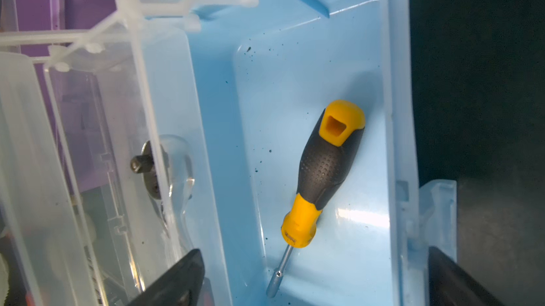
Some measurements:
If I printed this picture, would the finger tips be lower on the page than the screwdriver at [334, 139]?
yes
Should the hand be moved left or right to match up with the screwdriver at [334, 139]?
right
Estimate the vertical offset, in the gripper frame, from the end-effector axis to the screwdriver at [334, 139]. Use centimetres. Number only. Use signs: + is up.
2.4
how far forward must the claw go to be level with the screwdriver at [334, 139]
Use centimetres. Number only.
6.6
